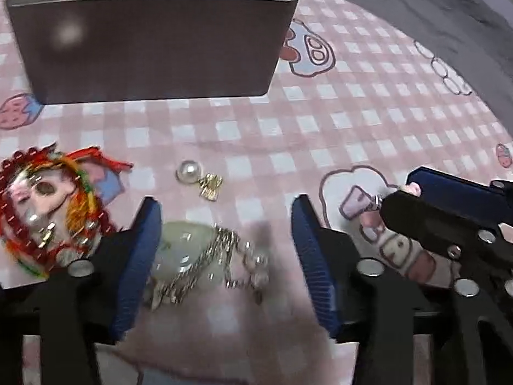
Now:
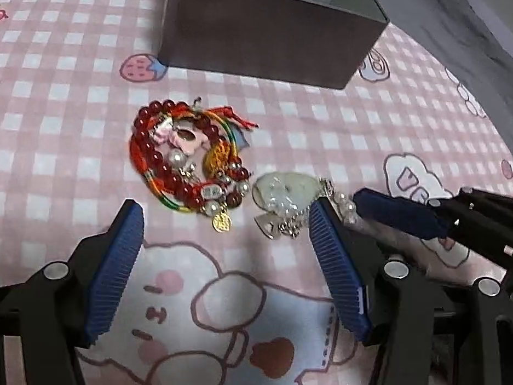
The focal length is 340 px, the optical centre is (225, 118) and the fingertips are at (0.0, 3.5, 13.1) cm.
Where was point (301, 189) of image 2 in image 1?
[184, 245]
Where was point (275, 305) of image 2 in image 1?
out of view
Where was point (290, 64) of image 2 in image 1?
[188, 75]
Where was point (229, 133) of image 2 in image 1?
[84, 184]
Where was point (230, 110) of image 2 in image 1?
[97, 150]
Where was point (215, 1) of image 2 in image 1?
[64, 23]
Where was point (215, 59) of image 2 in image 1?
[94, 87]
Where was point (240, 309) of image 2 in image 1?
out of view
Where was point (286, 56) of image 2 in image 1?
[181, 66]
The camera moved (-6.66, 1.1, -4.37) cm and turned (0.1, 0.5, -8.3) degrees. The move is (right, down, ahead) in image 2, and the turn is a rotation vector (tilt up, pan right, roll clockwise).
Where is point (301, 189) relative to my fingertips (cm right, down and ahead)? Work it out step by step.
Same point in image 1: (184, 245)
Lens distortion: small
Without the rotation = (184, 245) rotated by (-0.1, -0.5, 8.3) degrees = (163, 238)
Parallax in x = 163 − 301 = -138 px
Pixels from centre = 163 − 225 = -62 px
Depth = (focal length × move right − pixels from centre × move ahead) / parallax = (340 × (-6.66) − (-62) × (-4.37)) / (-138) = (-2264.4 − 270.94) / (-138) = -2535.34 / (-138) = 18.4 cm
Right of the camera ≈ 4.2 cm
Down from the camera ≈ 4.0 cm
Offset = (right, down, depth) − fingertips = (4.2, 4.0, 18.4) − (0.0, 3.5, 13.1) = (4.2, 0.5, 5.3) cm
Would closing now pinch that exact spot? no
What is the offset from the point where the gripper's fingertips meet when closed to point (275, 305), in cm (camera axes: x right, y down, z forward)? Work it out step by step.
Same point in image 1: out of view, so can't triangulate
Estimated depth ≈ 14.2 cm
Right of the camera ≈ 2.4 cm
Down from the camera ≈ 8.9 cm
Offset = (right, down, depth) − fingertips = (2.4, 8.9, 14.2) − (0.0, 3.5, 13.1) = (2.4, 5.4, 1.1) cm
Would closing now pinch that exact spot? no
